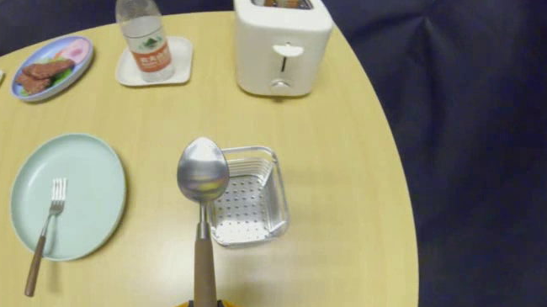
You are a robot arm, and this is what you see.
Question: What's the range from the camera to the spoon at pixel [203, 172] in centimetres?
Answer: Approximately 17.8 centimeters.

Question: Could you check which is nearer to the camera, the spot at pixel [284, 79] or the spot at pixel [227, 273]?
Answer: The spot at pixel [227, 273].

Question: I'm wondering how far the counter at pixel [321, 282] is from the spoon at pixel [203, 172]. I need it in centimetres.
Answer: Approximately 23.8 centimeters.

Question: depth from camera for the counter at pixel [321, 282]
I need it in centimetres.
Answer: Approximately 30.3 centimeters.

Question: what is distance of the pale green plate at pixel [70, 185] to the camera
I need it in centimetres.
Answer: Approximately 30.9 centimeters.

